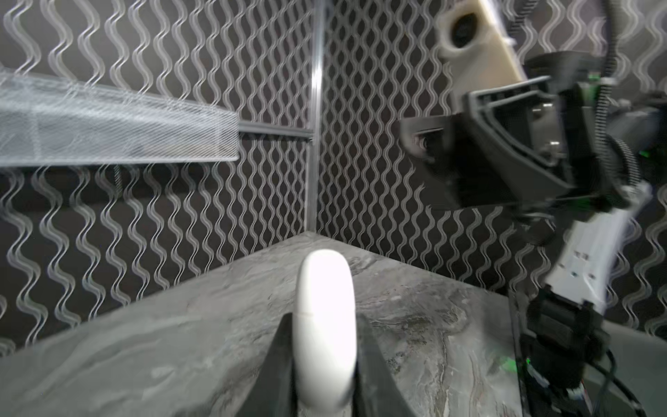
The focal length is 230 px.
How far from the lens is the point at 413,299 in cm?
59.8

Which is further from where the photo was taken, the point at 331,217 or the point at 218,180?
the point at 331,217

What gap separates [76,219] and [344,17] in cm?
96.4

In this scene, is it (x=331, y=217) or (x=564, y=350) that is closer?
(x=564, y=350)

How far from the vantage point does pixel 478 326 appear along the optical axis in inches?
20.51

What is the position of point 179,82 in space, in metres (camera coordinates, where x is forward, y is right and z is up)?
(0.583, -0.372, 0.262)

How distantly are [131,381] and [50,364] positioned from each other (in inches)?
5.69

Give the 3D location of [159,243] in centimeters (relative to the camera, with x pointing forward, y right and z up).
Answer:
(59.2, -42.7, -11.5)

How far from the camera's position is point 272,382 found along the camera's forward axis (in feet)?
0.186

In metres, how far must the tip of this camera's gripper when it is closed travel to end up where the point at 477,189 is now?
0.136

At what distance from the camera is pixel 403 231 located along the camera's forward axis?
0.824 m

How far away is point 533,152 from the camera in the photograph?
12.2 cm

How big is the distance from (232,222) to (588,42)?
3.288ft

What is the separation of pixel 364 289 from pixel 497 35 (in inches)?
22.86

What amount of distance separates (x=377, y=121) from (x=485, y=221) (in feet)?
1.493

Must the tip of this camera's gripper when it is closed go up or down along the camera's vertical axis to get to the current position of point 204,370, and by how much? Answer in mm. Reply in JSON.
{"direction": "down", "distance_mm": 218}

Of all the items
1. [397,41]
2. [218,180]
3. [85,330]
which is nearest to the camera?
[85,330]

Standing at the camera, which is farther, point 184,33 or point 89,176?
point 184,33

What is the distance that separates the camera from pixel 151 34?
1.719ft

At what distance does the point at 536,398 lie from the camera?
370 millimetres

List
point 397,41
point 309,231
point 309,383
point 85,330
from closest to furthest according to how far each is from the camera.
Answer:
point 309,383
point 85,330
point 397,41
point 309,231

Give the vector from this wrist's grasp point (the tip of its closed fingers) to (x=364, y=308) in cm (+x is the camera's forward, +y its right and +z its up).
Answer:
(46.2, 8.9, -20.2)

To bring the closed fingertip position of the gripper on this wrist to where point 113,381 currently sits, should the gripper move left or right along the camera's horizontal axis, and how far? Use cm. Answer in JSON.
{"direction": "left", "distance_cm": 32.7}

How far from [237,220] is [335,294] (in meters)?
0.760

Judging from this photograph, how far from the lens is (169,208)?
23.69 inches

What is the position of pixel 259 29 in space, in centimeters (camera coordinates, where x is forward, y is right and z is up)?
(74.5, -21.9, 49.6)

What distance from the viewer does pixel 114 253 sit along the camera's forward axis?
51.9 centimetres
